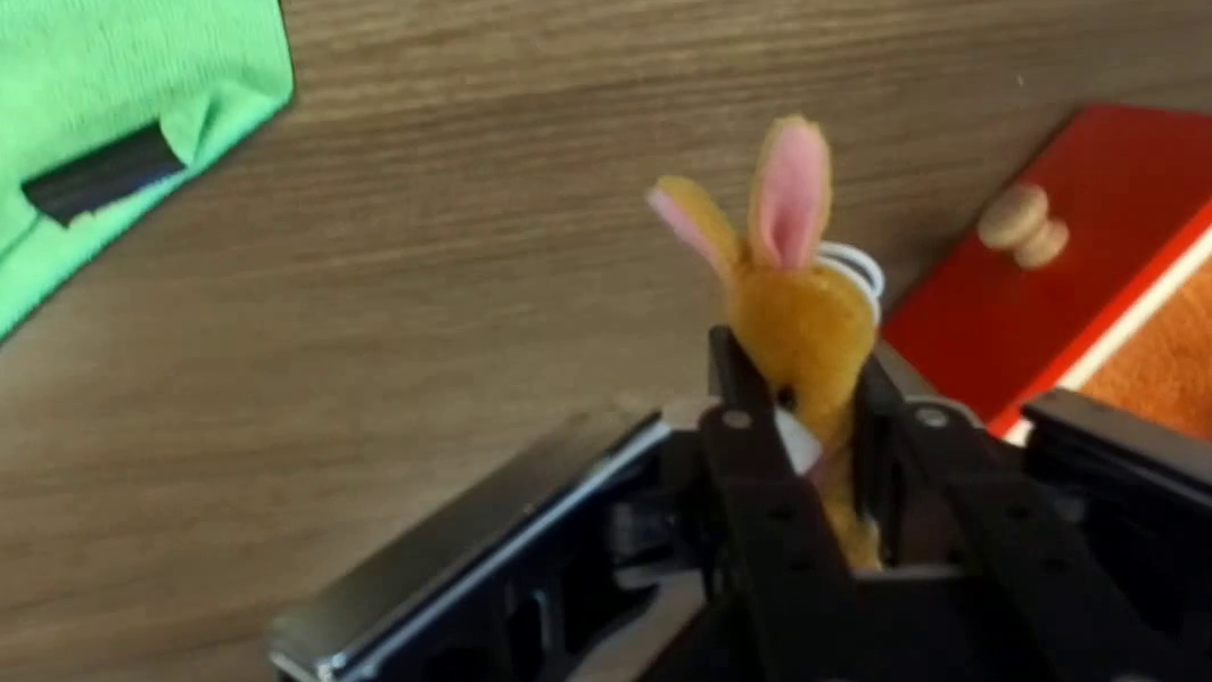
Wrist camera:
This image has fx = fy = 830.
(1) The black strip located at (105, 173) — real length? Use mm. Digits only.
Solution: 49
(2) Range to the black strip located at (105, 173)? Use mm. Digits only.
Solution: 276
(3) Distance of the brown wooden tabletop located at (439, 327) from the lens? Use mm. Digits only.
Solution: 318
(4) Let's figure out how wide the black strip located at (105, 173) is. Use mm. Digits only.
Solution: 17
(5) Which is farther out, the red-fronted wooden drawer located at (1121, 224) or the small orange-brown long-eared plush-looking toy located at (800, 322)?
Solution: red-fronted wooden drawer
